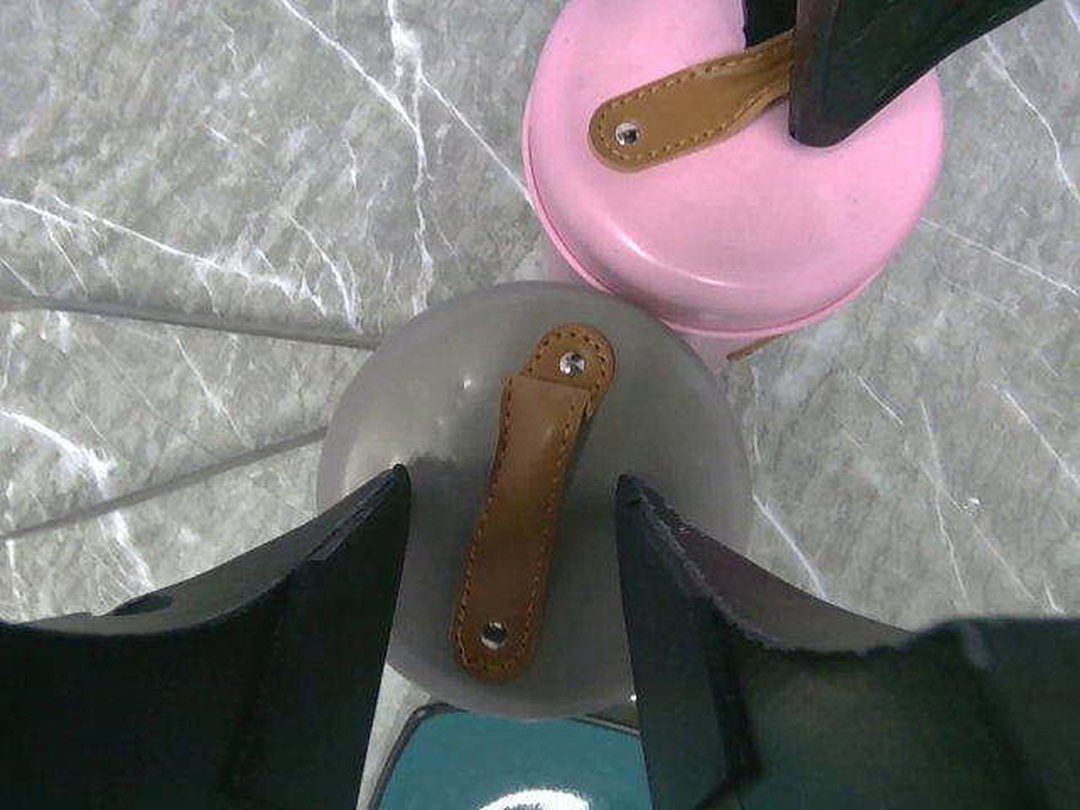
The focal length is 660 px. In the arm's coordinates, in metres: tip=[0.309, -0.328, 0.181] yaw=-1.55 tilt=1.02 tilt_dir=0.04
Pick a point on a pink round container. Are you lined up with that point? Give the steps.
Pink round container: pixel (748, 237)
Where the gripper would land if it went straight down: (511, 487)
Error right in the image ≈ 0.055 m
Error up in the image ≈ 0.061 m
Image right, in the arm's axes = (cos(yaw), sin(yaw)) = (cos(-1.55), sin(-1.55)) = (0.021, -1.000)
Image up, in the arm's axes = (-sin(yaw), cos(yaw)) = (1.000, 0.021)
Move = error right × image right + error up × image up = 0.055 × (0.021, -1.000) + 0.061 × (1.000, 0.021) = (0.062, -0.054) m
Goal = tip + move = (0.309, -0.328) + (0.062, -0.054) = (0.371, -0.382) m
Distance to move = √(0.062² + (-0.054)²) = 0.082 m
Lined up (within 0.02 m)? 0.082 ≥ 0.02, so no
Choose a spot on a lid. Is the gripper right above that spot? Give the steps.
Lid: pixel (426, 405)
Where the gripper would land if it went straight down: (511, 487)
Error right in the image ≈ -0.021 m
Error up in the image ≈ 0.018 m
Image right, in the arm's axes = (cos(yaw), sin(yaw)) = (cos(-1.55), sin(-1.55)) = (0.021, -1.000)
Image up, in the arm's axes = (-sin(yaw), cos(yaw)) = (1.000, 0.021)
Move = error right × image right + error up × image up = -0.021 × (0.021, -1.000) + 0.018 × (1.000, 0.021) = (0.018, 0.021) m
Goal = tip + move = (0.309, -0.328) + (0.018, 0.021) = (0.327, -0.307) m
Distance to move = √(0.018² + 0.021²) = 0.028 m
Lined up (within 0.02 m)? 0.028 ≥ 0.02, so no
